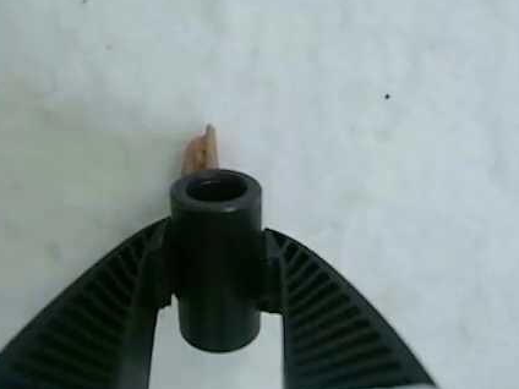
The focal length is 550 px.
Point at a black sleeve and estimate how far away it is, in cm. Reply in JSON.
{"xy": [217, 257], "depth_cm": 11.3}
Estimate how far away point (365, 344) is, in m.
0.090
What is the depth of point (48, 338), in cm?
9.2
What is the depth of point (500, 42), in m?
0.135
